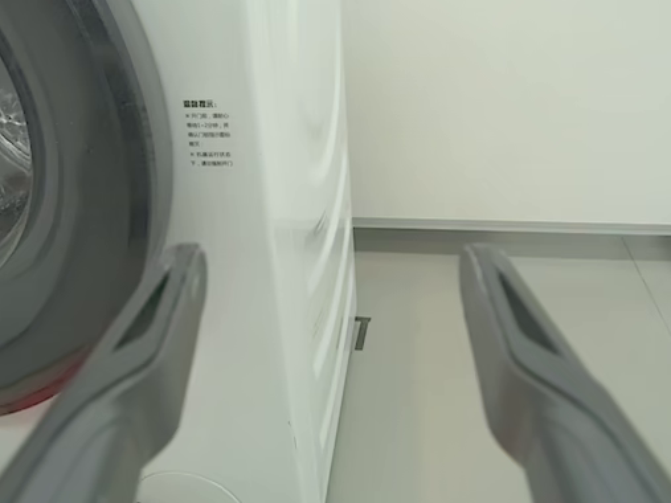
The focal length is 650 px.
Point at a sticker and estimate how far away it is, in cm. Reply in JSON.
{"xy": [204, 121], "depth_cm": 41.3}
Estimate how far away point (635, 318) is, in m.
0.93
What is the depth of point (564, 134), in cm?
98.2
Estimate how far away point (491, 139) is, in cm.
101.1
